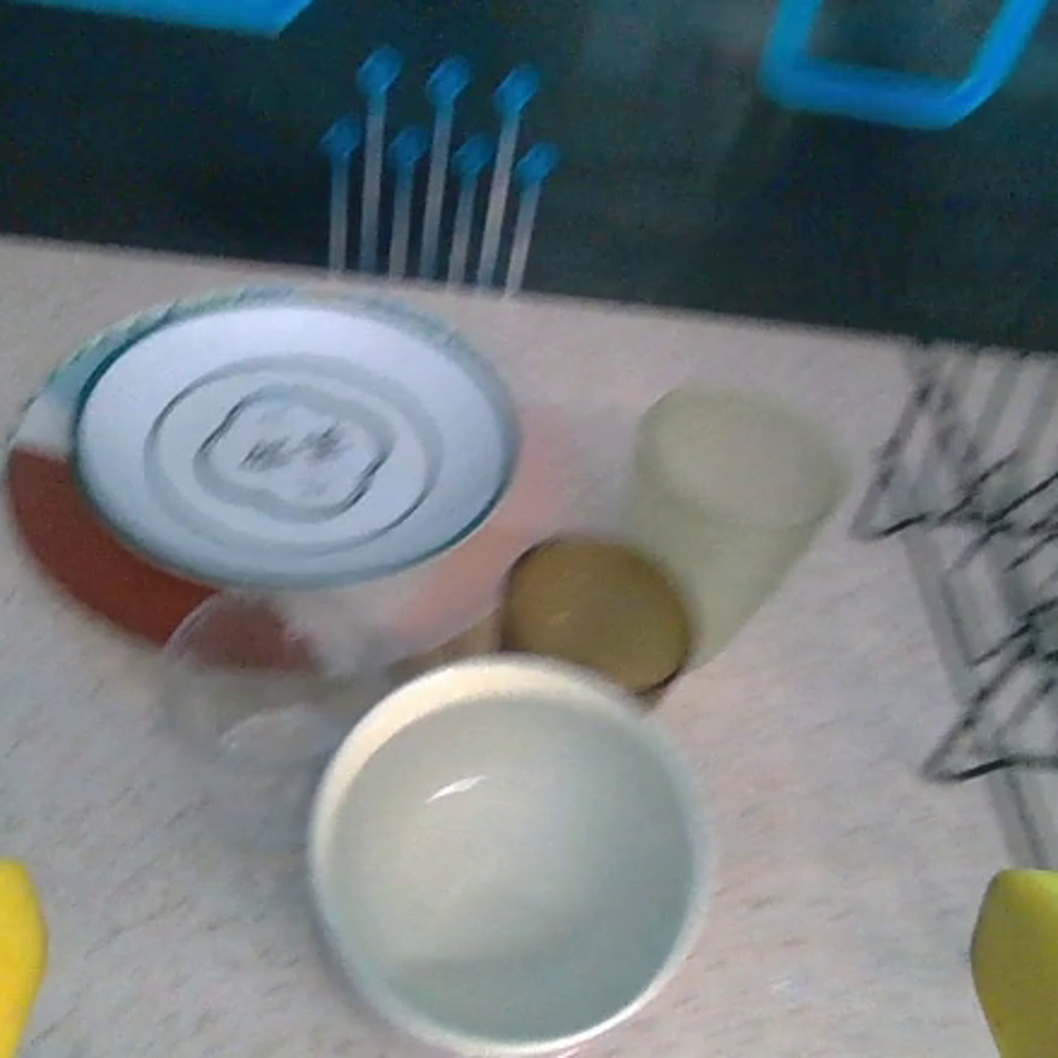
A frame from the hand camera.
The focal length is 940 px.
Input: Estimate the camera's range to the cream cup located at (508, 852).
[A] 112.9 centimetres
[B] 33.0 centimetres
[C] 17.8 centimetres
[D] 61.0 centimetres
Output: B
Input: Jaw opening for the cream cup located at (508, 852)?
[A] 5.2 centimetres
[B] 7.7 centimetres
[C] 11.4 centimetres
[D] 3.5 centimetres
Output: C
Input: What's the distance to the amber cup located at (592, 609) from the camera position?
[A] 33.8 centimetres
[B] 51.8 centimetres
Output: A
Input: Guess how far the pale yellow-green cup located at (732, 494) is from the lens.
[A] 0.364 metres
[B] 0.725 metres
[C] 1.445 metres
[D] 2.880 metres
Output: A
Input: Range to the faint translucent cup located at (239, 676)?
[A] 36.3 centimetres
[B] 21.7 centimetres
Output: A
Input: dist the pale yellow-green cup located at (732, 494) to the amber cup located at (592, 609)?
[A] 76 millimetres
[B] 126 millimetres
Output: A
